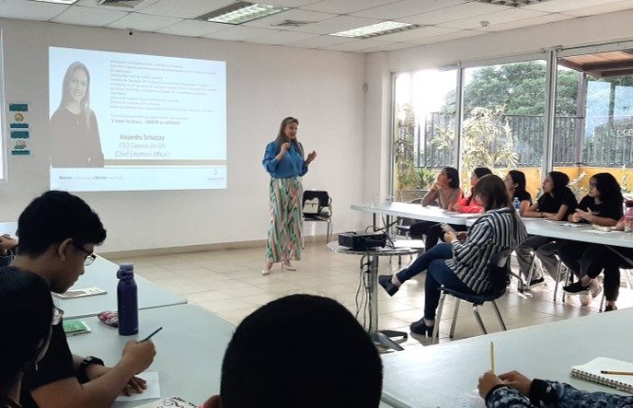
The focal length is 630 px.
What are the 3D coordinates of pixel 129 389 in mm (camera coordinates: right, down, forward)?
(-492, 486, 1653)

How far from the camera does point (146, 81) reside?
7695mm

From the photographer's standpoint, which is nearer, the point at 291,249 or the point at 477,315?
the point at 477,315

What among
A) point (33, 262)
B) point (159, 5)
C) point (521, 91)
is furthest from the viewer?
point (521, 91)

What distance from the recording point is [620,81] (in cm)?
656

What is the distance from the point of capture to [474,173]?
6672 millimetres

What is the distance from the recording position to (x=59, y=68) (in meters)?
7.16

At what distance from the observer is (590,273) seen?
17.4 ft

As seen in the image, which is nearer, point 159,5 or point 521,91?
point 159,5

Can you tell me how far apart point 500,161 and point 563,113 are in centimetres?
102

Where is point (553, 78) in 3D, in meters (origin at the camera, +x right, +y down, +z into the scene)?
(2.66, -1.41, 7.08)

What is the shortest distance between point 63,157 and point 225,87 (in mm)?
2229

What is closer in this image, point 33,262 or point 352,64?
point 33,262

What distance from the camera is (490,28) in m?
7.30

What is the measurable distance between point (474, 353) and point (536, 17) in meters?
5.55

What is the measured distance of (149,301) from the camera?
255 centimetres

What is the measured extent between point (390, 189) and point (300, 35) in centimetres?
276

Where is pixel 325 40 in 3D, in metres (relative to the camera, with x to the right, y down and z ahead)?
(0.11, -2.13, 8.17)

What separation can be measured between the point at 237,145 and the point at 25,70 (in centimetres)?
269

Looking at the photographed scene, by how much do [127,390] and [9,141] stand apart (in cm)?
614

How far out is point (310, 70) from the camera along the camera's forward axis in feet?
29.2

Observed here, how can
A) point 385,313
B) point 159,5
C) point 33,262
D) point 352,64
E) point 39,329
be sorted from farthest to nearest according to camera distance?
point 352,64 → point 159,5 → point 385,313 → point 33,262 → point 39,329

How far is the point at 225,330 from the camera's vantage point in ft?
7.16
